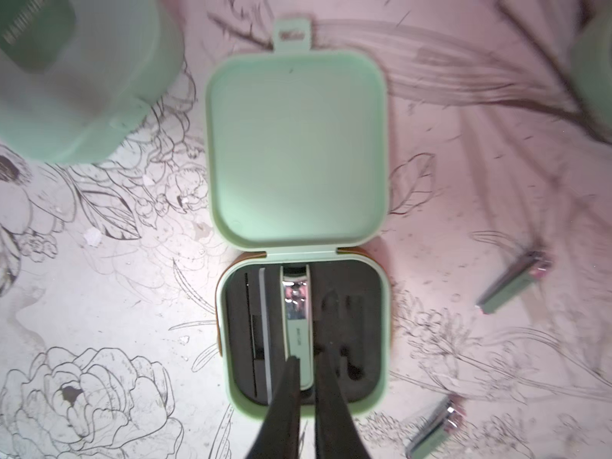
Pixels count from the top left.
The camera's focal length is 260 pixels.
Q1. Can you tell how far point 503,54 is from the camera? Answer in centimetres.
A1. Approximately 15.3 centimetres.

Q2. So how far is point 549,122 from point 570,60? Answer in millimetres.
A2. Approximately 35 millimetres.

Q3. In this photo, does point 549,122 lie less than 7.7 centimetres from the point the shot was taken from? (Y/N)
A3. N.

